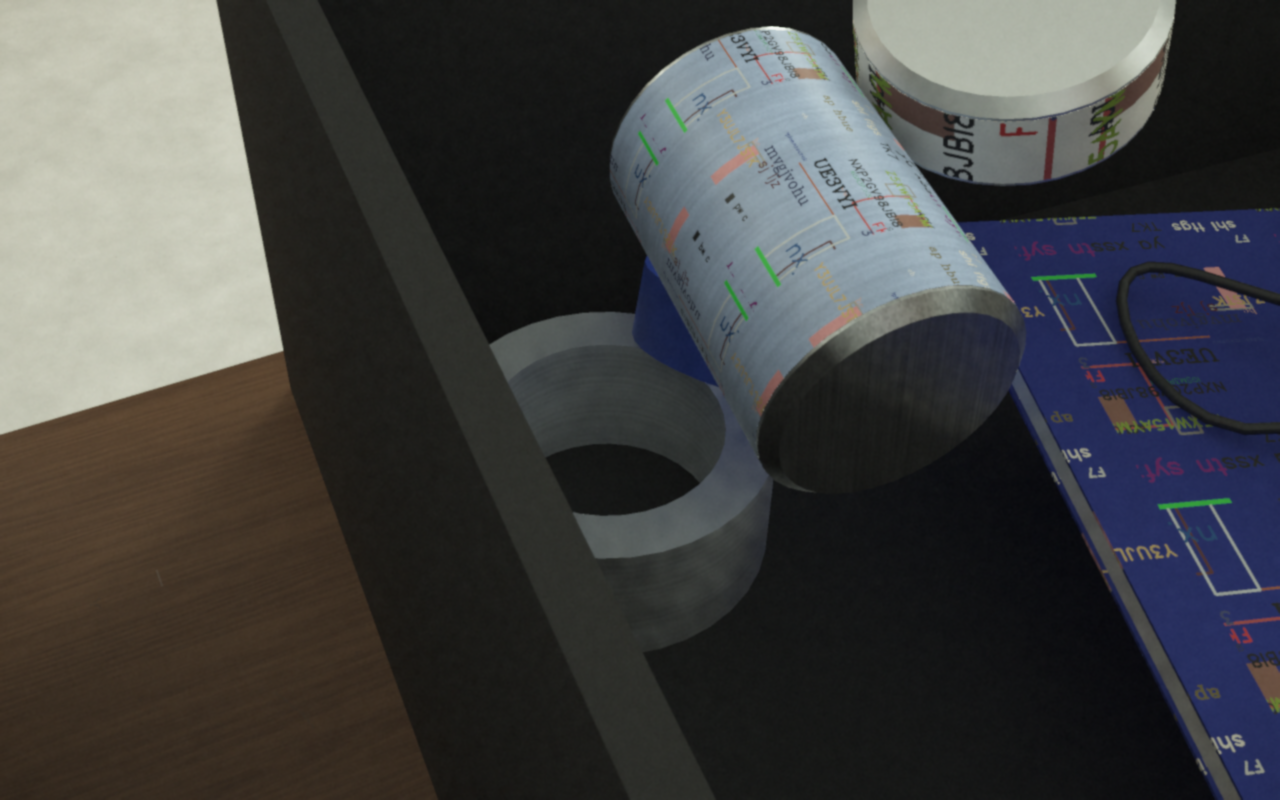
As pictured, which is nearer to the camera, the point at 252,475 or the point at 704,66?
the point at 704,66

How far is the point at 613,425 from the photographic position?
0.558 meters

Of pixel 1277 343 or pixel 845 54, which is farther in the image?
pixel 845 54

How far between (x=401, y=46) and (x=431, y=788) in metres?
0.227

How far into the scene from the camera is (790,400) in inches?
14.68

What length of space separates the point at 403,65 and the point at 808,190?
0.170 metres

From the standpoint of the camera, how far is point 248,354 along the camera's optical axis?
1.872 metres

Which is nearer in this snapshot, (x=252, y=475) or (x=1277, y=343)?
(x=1277, y=343)

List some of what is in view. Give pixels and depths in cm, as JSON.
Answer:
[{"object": "can", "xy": [812, 263], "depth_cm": 37.5}]

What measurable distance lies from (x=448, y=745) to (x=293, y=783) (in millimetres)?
87

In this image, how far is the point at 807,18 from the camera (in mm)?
549

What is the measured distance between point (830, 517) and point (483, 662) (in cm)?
25.0

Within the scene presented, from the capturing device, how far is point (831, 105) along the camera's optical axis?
408 millimetres

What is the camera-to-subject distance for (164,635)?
0.505 meters

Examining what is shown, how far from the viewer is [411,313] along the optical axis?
0.287 metres

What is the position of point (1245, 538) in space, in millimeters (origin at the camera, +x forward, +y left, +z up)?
(432, -165, -38)

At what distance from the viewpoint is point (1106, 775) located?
471 mm

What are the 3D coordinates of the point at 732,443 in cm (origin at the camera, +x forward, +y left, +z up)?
(49.9, -2.9, -1.4)
